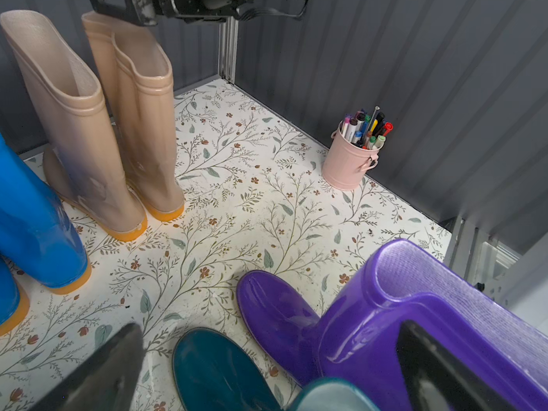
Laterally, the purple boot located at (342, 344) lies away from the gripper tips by 6.2 cm right.
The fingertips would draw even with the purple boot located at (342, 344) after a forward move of 7.6 cm.
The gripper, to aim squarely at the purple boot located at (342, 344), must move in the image down.
